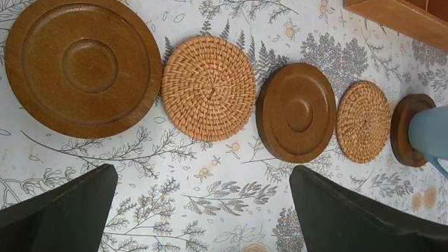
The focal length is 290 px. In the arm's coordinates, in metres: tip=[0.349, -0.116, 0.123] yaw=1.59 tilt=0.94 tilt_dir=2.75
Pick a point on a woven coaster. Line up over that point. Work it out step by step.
Woven coaster: pixel (208, 85)
Spot straight below the gripper: (141, 150)
Offset right in the image ≈ 0.061 m
Offset up in the image ≈ 0.058 m
Image right, in the arm's axes = (cos(yaw), sin(yaw)) = (cos(1.59), sin(1.59)) = (-0.019, 1.000)
Image up, in the arm's axes = (-sin(yaw), cos(yaw)) = (-1.000, -0.019)
Move = offset right × image right + offset up × image up = 0.061 × (-0.019, 1.000) + 0.058 × (-1.000, -0.019) = (-0.059, 0.060) m
New position = tip + move = (0.349, -0.116) + (-0.059, 0.060) = (0.290, -0.056) m
Length of the move = √((-0.059)² + 0.060²) = 0.084 m
Lined up to begin with (within 0.02 m)? 0.084 ≥ 0.02, so no
